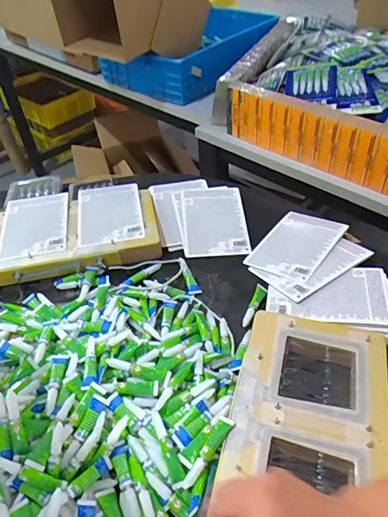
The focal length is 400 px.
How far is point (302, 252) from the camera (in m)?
0.690
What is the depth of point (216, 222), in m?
0.747
